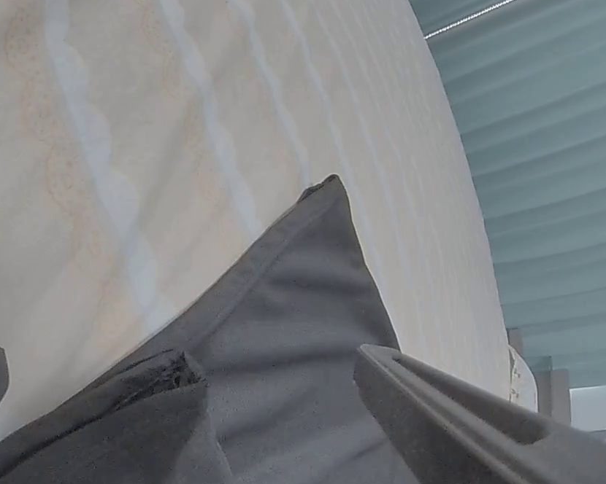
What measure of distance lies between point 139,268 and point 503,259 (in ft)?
5.91

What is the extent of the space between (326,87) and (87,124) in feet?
0.80

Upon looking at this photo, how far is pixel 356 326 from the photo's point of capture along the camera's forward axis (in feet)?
0.94

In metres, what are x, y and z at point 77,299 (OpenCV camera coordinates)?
(-0.078, 0.023, 0.119)

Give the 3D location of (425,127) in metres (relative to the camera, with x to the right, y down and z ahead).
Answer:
(0.227, -0.197, 0.679)

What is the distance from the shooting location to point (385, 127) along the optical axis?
455 mm

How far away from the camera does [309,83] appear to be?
29.8 centimetres

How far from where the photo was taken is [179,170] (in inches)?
6.57

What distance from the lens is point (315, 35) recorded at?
0.33 m

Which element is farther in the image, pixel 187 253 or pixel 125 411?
pixel 187 253

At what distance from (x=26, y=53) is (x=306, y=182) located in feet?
0.64

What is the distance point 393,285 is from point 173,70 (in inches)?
11.36

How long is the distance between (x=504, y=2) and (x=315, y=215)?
1.53m

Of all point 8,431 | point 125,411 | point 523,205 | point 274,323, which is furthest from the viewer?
point 523,205

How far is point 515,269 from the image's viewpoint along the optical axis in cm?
167.2

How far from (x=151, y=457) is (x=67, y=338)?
58mm

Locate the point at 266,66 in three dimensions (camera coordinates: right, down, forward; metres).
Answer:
(-0.021, -0.121, 0.248)

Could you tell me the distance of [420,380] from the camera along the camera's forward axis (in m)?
0.09

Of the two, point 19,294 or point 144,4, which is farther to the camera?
point 144,4

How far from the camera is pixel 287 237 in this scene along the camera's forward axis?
0.23 m

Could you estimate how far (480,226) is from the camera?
1.17 m

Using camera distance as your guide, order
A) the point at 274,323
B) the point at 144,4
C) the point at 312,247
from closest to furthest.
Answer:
the point at 144,4, the point at 274,323, the point at 312,247

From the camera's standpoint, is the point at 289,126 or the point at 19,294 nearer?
the point at 19,294
